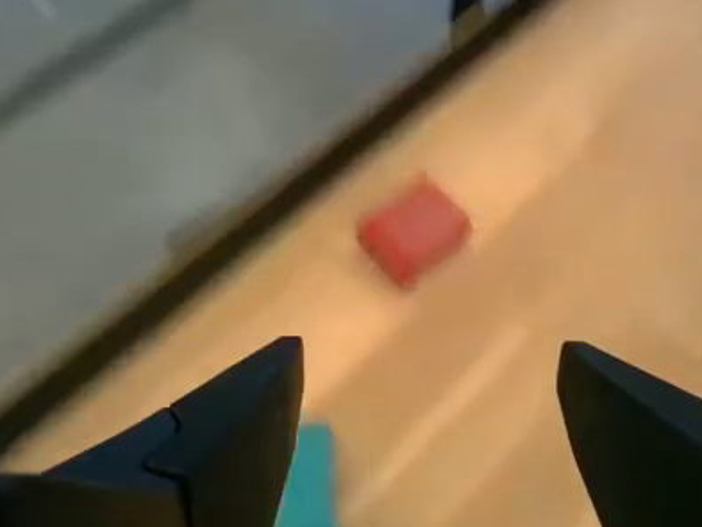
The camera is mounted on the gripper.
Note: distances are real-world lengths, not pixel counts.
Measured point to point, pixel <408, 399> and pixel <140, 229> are 1.19 metres apart.
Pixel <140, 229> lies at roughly 1.38 metres from the camera.
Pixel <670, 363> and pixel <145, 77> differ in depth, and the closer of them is pixel <670, 363>.
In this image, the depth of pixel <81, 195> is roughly 1.44 metres.
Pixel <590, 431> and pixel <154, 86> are 1.68 metres apart.
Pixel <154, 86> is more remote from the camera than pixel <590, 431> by 1.50 metres.
